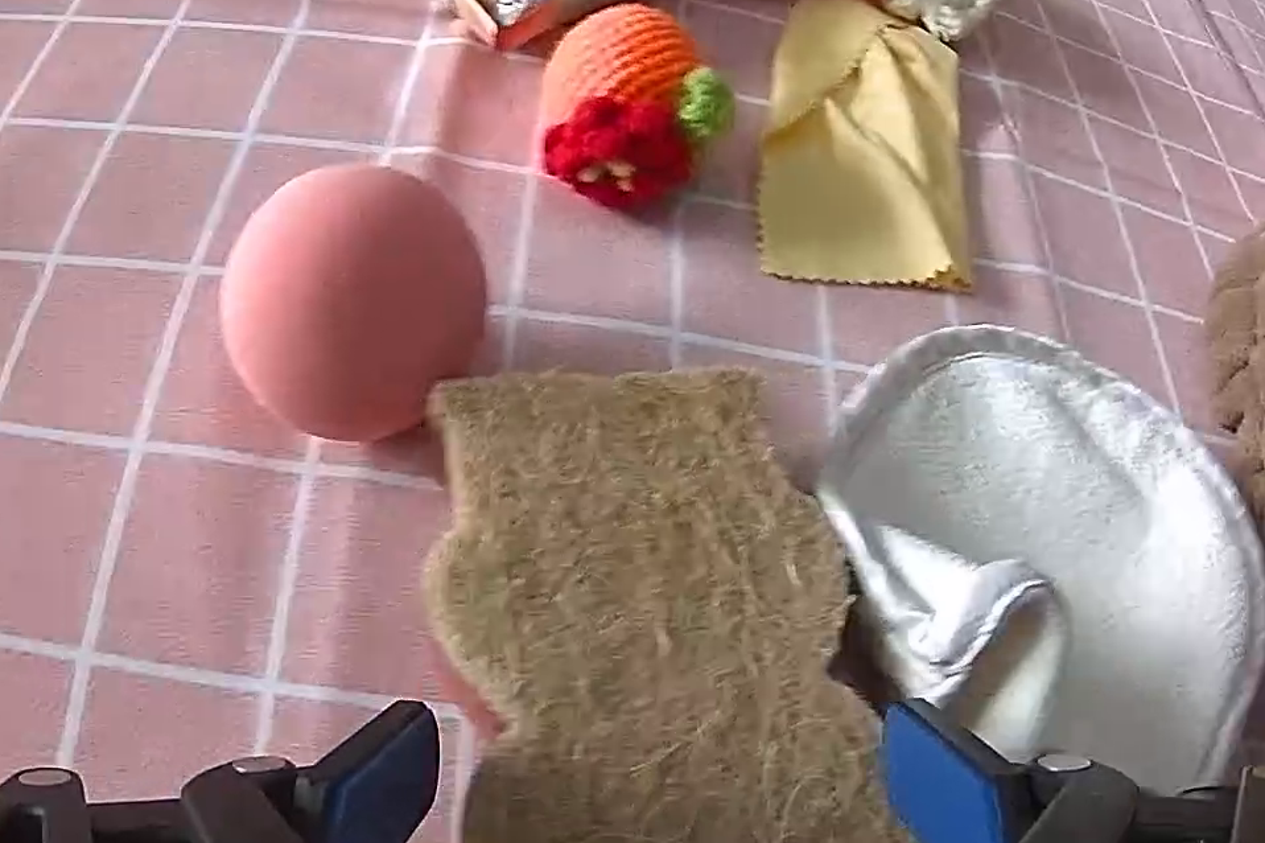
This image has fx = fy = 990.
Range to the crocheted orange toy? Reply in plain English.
Roughly 21.8 cm.
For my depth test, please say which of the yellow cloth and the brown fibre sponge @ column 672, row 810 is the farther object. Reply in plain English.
That's the yellow cloth.
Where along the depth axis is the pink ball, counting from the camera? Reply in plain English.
That's 16.8 cm.
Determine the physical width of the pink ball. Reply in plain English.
I'd say 5.3 cm.
